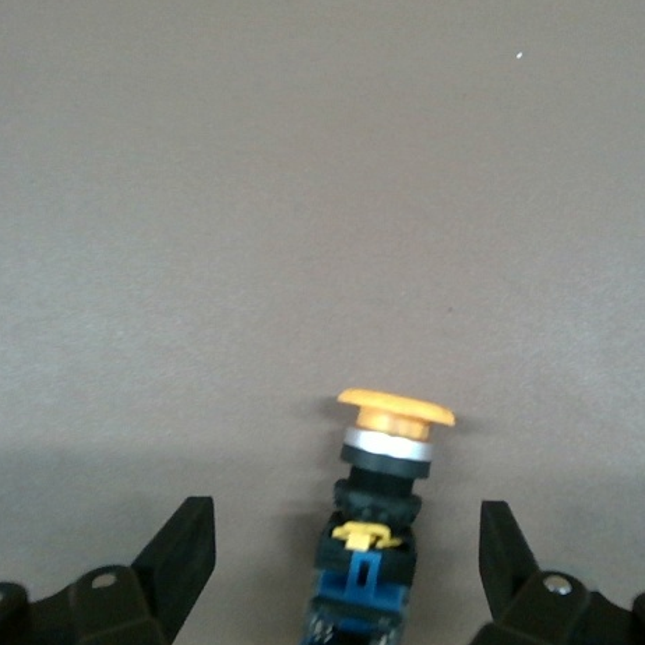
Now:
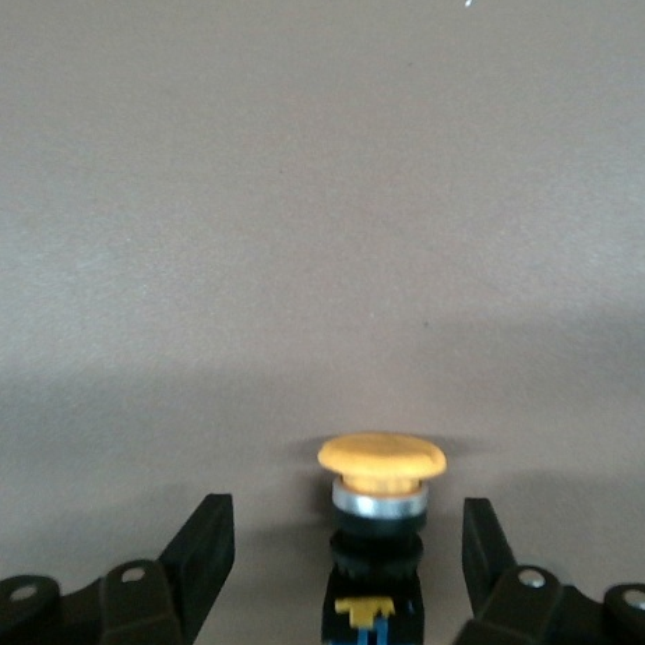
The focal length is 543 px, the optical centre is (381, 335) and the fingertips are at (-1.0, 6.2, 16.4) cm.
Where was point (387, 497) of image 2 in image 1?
[397, 437]
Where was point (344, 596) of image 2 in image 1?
[343, 523]
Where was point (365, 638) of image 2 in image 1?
[357, 566]
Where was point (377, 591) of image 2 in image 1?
[376, 522]
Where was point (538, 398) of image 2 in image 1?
[547, 392]
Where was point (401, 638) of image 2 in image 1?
[391, 577]
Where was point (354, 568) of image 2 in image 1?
[355, 503]
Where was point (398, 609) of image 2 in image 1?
[393, 541]
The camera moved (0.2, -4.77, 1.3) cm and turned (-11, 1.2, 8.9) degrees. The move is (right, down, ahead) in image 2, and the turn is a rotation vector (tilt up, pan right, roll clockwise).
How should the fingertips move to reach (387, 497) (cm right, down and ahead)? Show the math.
Match in image 1: (397, 437)
Lens distortion: small
Without the rotation = (397, 437) rotated by (11, -1.2, -8.9) degrees = (393, 329)
Disparity in y = 329 - 497 = -168 px
Pixels from centre = 329 - 335 = -6 px
Depth = (focal length * move down - pixels from centre * move ahead) / disparity = (543 * (-4.77) - (-6) * 1.3) / (-168) = (-2590.11 - (-7.8)) / (-168) = -2582.31 / (-168) = 15.4 cm
Right of the camera = (x - centre x) * depth / focal length = (387 - 381) * 15.4 / 543 = 0.2 cm
Down from the camera = (y - centre y) * depth / focal length = (497 - 335) * 15.4 / 543 = 4.6 cm
From the fingertips = (right, down, depth) - fingertips = (0.2, 4.6, 15.4) - (-1.0, 6.2, 16.4) = (1.2, -1.6, -1.0) cm
Would the fingertips close on that exact spot? maybe
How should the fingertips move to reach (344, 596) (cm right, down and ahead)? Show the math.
Match in image 1: (343, 523)
Lens distortion: small
Without the rotation = (343, 523) rotated by (11, -1.2, -8.9) degrees = (354, 417)
Disparity in y = 417 - 596 = -179 px
Pixels from centre = 417 - 335 = 82 px
Depth = (focal length * move down - pixels from centre * move ahead) / disparity = (543 * (-4.77) - 82 * 1.3) / (-179) = (-2590.11 - 106.6) / (-179) = -2696.71 / (-179) = 15.1 cm
Right of the camera = (x - centre x) * depth / focal length = (344 - 381) * 15.1 / 543 = -1.0 cm
Down from the camera = (y - centre y) * depth / focal length = (596 - 335) * 15.1 / 543 = 7.3 cm
From the fingertips = (right, down, depth) - fingertips = (-1.0, 7.3, 15.1) - (-1.0, 6.2, 16.4) = (0.0, 1.1, -1.3) cm
Would the fingertips close on that exact spot? yes
